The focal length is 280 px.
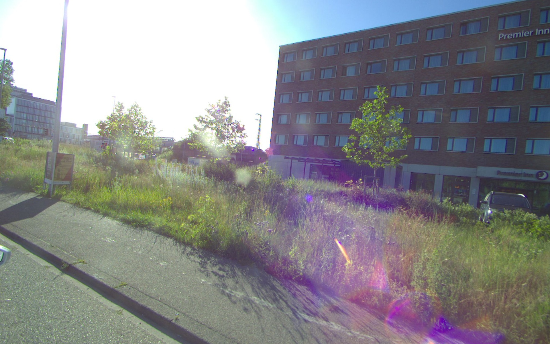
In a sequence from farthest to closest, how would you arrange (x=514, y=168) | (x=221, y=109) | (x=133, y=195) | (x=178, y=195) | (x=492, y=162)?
(x=492, y=162), (x=514, y=168), (x=221, y=109), (x=178, y=195), (x=133, y=195)

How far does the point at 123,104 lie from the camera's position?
103 feet

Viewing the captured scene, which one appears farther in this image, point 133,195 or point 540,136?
point 540,136

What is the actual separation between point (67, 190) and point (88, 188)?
77 centimetres

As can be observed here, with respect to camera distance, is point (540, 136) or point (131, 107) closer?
point (131, 107)

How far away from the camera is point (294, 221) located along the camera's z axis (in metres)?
7.73

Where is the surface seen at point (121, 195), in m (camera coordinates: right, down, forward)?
(-4.34, 0.44, 7.94)

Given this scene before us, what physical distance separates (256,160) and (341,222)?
193 ft

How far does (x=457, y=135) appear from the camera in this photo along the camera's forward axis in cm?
3017

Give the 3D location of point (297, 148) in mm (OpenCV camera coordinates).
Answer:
(3062, -4328, 40942)

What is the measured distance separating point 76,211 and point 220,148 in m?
11.3

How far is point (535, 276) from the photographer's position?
16.5 ft

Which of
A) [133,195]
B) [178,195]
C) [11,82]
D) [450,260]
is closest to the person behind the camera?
[450,260]

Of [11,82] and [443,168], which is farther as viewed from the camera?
[11,82]

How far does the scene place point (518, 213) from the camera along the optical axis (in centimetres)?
1057

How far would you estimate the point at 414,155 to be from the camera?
3238 cm

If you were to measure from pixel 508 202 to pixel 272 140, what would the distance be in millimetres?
32564

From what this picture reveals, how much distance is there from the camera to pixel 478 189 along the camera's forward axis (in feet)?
95.0

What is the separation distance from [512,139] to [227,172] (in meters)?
28.6

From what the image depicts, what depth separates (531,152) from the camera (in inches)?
1063

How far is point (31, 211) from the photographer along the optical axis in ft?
20.5

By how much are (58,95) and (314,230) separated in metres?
8.29

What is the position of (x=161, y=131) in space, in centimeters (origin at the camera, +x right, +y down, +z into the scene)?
(-1651, -665, 4079)
